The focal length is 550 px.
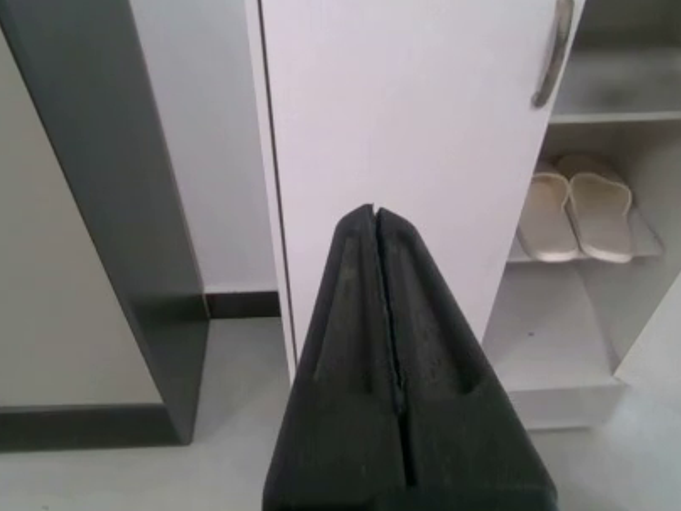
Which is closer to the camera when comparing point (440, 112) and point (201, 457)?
point (440, 112)

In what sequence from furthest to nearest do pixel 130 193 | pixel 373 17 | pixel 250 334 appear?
pixel 250 334 > pixel 130 193 > pixel 373 17

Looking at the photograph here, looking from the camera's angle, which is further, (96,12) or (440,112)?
(96,12)

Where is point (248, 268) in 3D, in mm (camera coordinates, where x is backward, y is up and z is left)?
(-1030, -26, 172)

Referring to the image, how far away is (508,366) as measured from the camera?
2.798ft

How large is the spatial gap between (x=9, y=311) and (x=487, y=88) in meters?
0.586

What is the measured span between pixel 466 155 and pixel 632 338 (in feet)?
1.495

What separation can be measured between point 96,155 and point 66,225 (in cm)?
7.9

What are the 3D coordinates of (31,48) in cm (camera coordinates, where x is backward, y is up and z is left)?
(-43.5, 16.7, 24.9)

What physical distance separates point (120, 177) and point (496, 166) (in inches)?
16.63

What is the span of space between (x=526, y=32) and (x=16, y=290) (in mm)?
593

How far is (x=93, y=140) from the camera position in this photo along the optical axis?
1.846ft

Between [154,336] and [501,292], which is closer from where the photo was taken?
[154,336]

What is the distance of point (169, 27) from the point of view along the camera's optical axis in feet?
2.304

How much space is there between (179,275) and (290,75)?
1.704 ft

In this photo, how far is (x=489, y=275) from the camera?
2.112ft

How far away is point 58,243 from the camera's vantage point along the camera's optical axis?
22.59 inches

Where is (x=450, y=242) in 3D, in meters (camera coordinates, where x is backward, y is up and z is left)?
(-0.603, 0.014, -0.120)

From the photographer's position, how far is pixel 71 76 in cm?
50.9

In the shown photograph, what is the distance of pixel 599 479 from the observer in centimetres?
89.4

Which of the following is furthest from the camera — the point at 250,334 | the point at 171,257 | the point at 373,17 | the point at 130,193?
the point at 250,334

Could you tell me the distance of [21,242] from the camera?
22.39 inches

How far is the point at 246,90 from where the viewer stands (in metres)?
0.769
